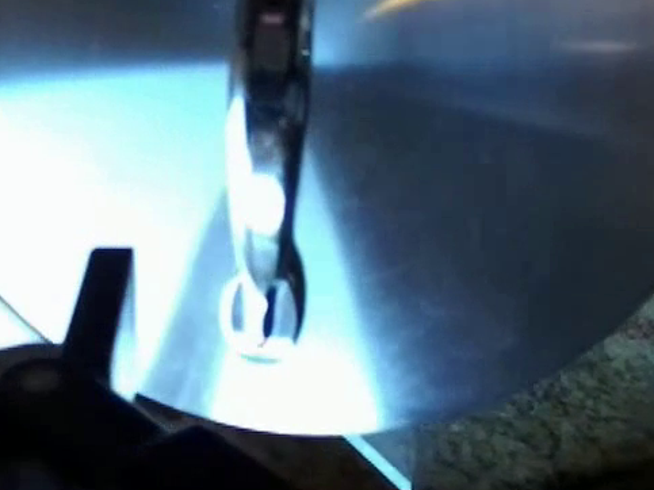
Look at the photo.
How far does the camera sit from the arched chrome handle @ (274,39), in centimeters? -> 16.0
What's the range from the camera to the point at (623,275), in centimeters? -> 21.4
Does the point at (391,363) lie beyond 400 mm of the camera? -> No.
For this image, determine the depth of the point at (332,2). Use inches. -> 7.7
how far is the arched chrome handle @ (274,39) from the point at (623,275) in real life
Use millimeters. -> 96
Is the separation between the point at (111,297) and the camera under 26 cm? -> Yes.
